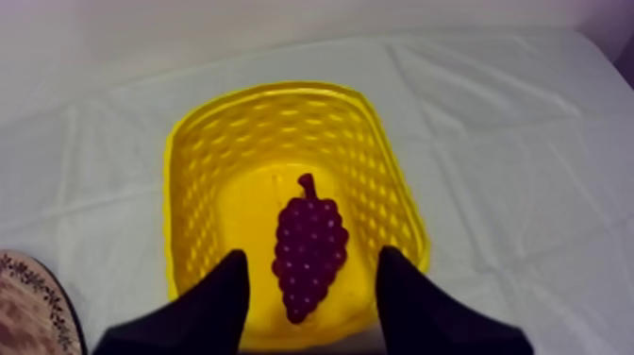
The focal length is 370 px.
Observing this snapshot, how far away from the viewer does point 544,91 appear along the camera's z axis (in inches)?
19.02

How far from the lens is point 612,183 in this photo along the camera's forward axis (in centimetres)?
39.8

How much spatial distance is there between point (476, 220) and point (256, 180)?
0.240 metres

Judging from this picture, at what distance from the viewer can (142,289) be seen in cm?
32.1

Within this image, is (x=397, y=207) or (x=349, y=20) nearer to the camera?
(x=397, y=207)

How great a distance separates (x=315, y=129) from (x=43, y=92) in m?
0.439

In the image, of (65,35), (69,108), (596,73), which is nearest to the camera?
(65,35)

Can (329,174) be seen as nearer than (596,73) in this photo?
Yes

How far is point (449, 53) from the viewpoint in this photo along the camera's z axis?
512 mm

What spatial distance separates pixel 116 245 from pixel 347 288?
24.9cm

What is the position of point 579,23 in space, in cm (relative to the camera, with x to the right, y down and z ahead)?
(53.8, -33.2, 59.5)

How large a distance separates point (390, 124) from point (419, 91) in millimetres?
75

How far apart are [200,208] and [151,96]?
9.03 inches

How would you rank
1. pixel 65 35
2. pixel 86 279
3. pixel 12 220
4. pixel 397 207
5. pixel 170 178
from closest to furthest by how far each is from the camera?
pixel 170 178, pixel 397 207, pixel 86 279, pixel 12 220, pixel 65 35

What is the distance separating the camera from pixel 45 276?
0.306 m

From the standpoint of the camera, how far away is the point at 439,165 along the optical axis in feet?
1.328

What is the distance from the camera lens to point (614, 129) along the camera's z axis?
0.452 meters

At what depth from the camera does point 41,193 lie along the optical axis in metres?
0.373

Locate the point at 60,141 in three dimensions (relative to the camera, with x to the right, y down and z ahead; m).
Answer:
(-0.377, -0.053, 0.416)

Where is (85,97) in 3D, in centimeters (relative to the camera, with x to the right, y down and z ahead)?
(-36.7, -12.3, 45.8)

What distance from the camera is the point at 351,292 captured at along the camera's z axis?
326mm

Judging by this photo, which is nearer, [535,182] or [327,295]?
[327,295]

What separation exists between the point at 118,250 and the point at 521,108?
1.778 ft
